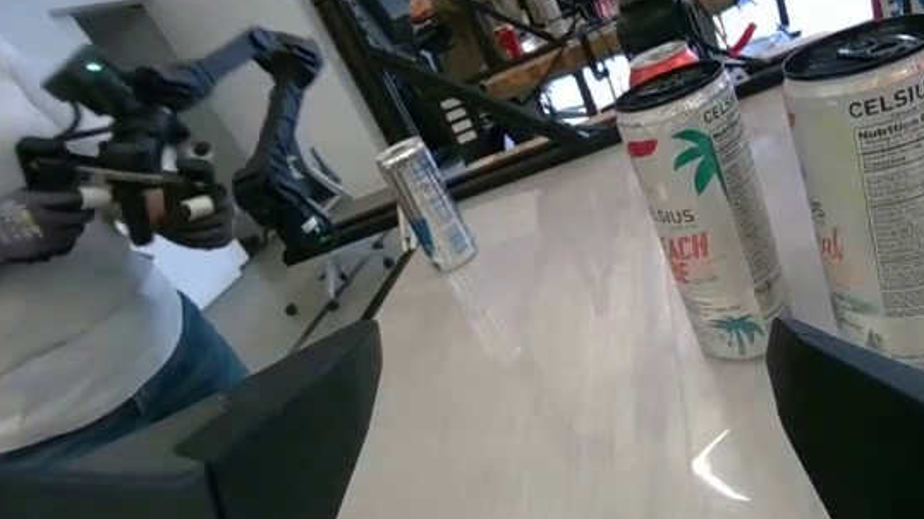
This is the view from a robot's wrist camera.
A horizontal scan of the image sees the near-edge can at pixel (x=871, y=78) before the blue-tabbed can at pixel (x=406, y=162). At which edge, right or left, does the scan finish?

left

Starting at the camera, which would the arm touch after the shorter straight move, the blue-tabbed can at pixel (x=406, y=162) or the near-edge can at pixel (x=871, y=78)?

the near-edge can

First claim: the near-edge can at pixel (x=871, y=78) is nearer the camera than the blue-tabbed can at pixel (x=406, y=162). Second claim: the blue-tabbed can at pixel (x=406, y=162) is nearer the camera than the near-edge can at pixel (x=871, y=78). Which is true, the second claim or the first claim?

the first claim

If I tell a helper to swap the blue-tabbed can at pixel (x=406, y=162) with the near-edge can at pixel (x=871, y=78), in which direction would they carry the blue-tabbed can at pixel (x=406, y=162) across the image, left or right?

right

